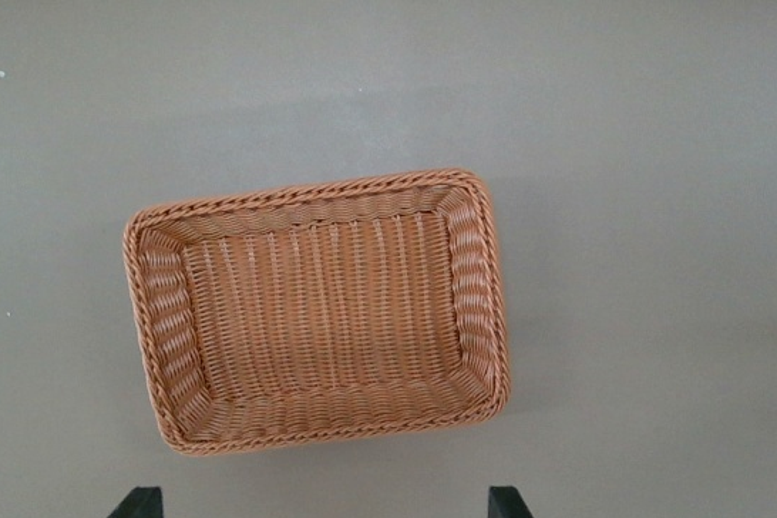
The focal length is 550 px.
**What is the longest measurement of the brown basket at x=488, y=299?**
13.0 in.

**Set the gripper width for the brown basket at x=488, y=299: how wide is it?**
9.3 in.

